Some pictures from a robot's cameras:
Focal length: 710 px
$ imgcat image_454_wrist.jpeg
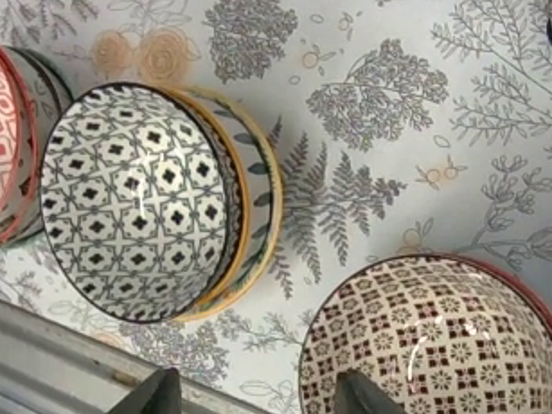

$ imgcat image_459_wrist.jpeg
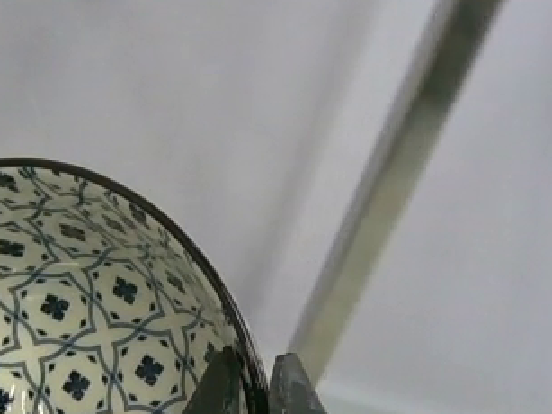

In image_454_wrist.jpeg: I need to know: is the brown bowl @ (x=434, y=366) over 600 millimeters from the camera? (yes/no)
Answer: No.
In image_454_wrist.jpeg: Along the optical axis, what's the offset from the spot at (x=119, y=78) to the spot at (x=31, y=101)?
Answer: Around -95 millimeters.
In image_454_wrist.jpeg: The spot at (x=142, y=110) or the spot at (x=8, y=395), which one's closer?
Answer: The spot at (x=142, y=110).
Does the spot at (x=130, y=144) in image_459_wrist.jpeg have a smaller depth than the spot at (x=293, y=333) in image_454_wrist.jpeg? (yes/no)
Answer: Yes.
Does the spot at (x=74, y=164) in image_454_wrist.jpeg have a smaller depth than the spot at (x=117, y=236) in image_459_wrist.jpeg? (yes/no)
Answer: No.
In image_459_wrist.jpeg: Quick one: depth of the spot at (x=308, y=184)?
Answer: Around 319 millimeters.
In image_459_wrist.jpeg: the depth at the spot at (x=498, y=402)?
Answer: Around 379 millimeters.
